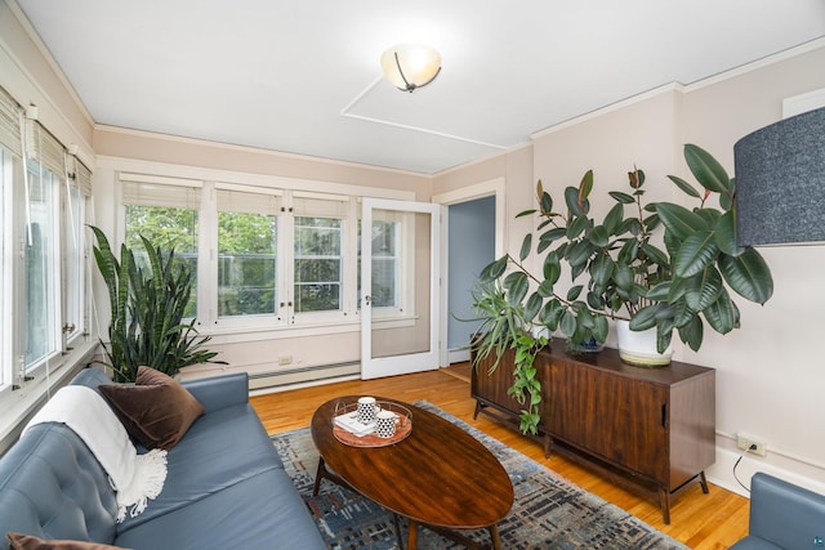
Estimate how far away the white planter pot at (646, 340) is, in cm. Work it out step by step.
Edges: (617, 348), (672, 348)
True size ≈ 33.3 cm
Size in pixels = 672 - 617 = 55 px
Focal length ≈ 390 px
Distance = focal length * true size / size in pixels = 390 * 33.3 / 55 = 236.1 cm
